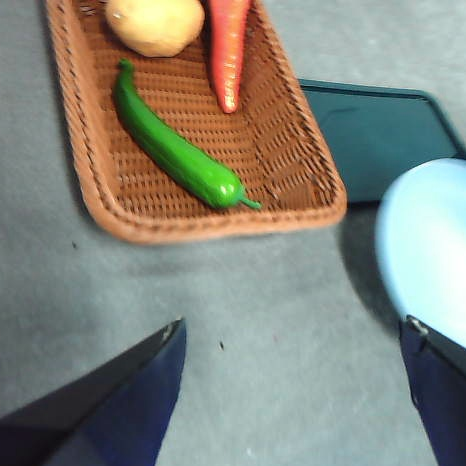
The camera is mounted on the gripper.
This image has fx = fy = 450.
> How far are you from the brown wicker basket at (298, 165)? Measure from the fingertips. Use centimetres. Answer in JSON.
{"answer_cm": 27.1}
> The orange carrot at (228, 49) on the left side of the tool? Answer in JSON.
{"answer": true}
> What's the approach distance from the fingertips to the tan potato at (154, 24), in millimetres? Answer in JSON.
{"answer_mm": 293}
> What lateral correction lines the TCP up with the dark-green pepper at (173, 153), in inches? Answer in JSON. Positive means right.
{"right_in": -3.6}
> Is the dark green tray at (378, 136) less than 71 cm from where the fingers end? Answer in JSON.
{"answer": true}
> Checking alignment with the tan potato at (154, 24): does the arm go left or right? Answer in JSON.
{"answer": "left"}
